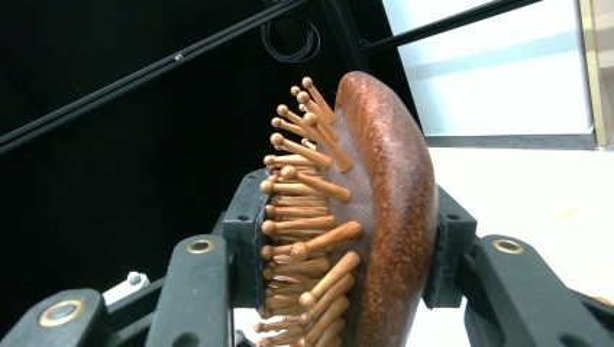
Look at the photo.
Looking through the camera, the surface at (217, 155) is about 1276 mm away.
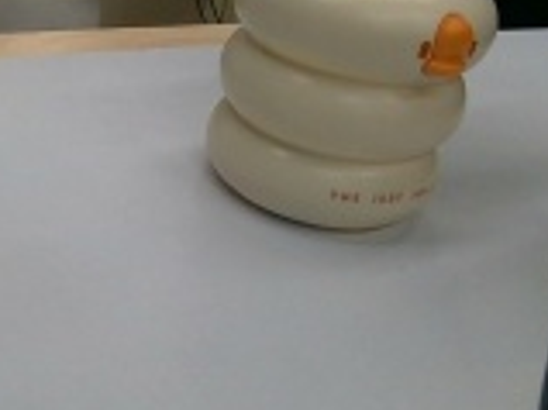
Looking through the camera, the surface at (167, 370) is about 230 mm away.
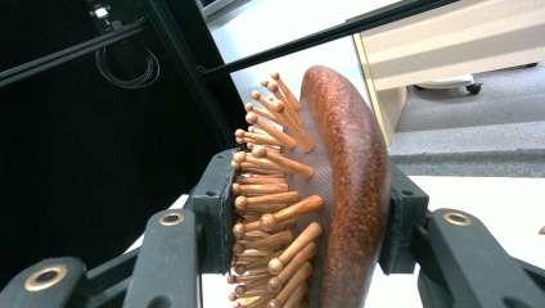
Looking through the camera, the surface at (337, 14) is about 1143 mm away.
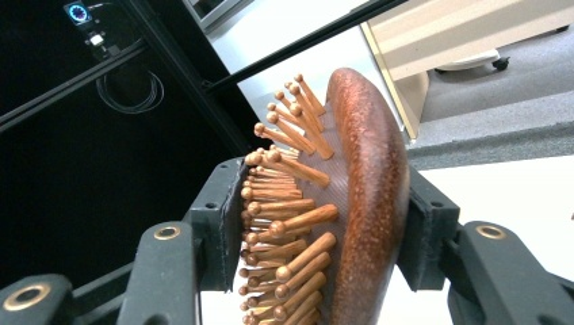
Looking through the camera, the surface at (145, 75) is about 1343 mm away.
